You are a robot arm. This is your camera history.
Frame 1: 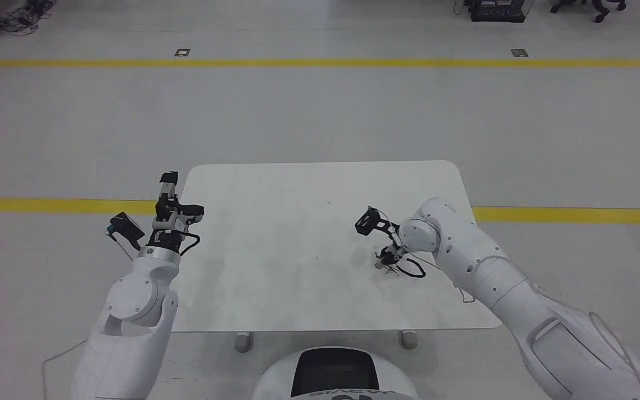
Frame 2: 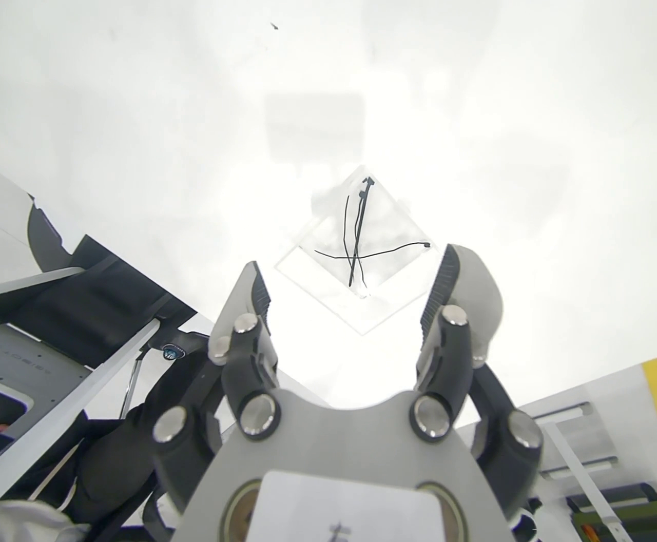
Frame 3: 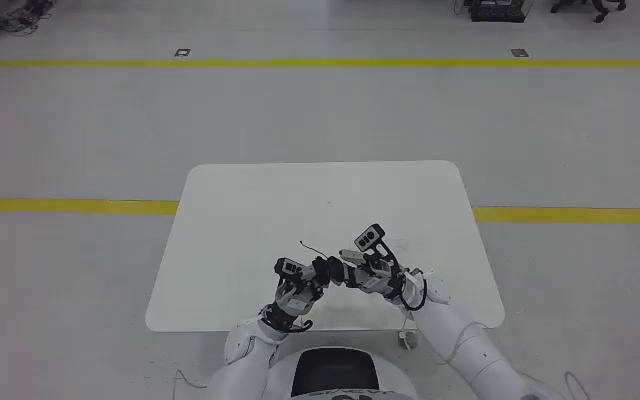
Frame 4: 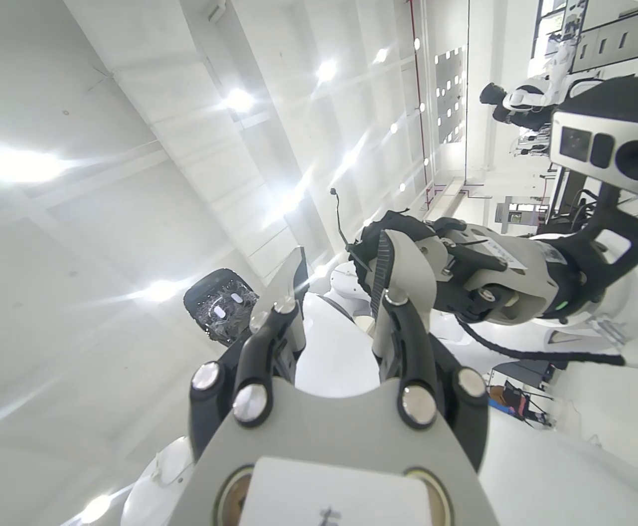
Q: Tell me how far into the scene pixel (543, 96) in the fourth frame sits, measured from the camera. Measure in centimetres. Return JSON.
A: {"value_cm": 202.0}
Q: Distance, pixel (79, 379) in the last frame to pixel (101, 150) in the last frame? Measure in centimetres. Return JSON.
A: {"value_cm": 305.7}
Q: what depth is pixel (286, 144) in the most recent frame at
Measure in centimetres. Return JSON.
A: {"value_cm": 434.4}
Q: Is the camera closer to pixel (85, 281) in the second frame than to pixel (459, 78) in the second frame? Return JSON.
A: {"value": false}
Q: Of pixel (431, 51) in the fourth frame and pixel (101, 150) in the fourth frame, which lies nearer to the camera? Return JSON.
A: {"value": "pixel (101, 150) in the fourth frame"}
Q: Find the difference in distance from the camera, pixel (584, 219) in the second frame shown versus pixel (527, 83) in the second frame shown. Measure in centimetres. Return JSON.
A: {"value_cm": 3.5}
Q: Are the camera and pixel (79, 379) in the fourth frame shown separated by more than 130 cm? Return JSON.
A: {"value": true}
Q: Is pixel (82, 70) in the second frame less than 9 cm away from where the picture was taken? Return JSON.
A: {"value": false}
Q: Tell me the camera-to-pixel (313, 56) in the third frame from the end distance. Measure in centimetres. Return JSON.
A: {"value_cm": 14.0}
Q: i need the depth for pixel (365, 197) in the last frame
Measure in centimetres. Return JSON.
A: {"value_cm": 588.7}
